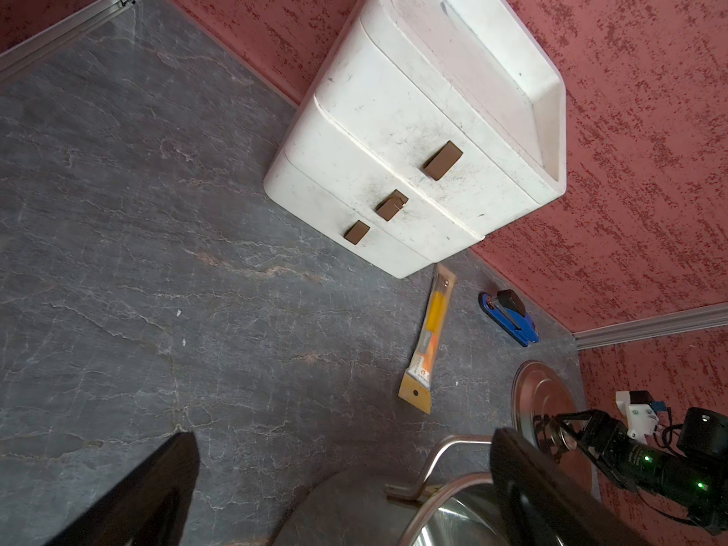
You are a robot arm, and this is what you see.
How far away from the viewer does pixel <55, 338> sit in cm? Number only.
23.8
Give an estimate of the distance between pixel <55, 338> and pixel <86, 386>. In cm, please. Number only.
4.6
What depth would a depth sensor at the camera report for pixel <192, 517> in cm? Number only.
25.7
farther from camera: pixel <551, 216> than pixel <42, 217>? Return a boolean.
True
Depth to pixel <387, 492>, please. In cm, please. Number only.
25.1
